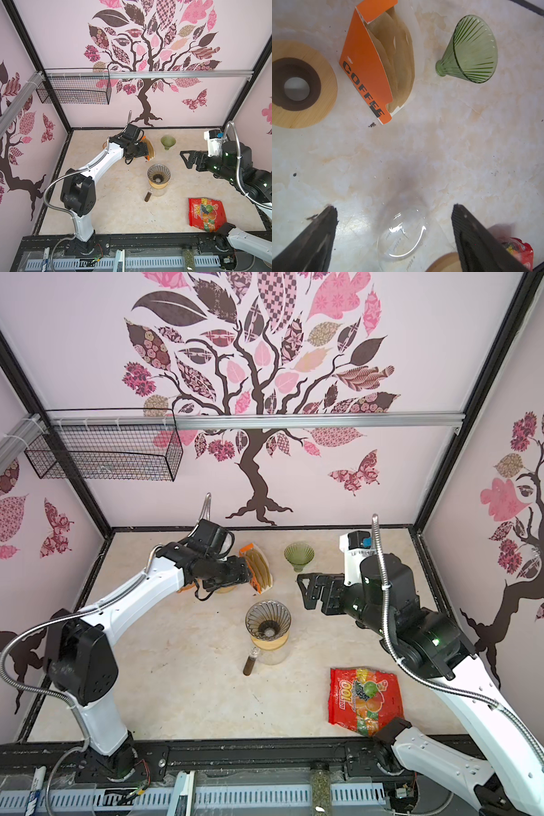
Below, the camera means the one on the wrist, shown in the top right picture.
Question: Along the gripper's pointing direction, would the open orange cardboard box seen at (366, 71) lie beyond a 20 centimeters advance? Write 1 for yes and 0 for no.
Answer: 0

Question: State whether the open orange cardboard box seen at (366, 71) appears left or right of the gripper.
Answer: Left.

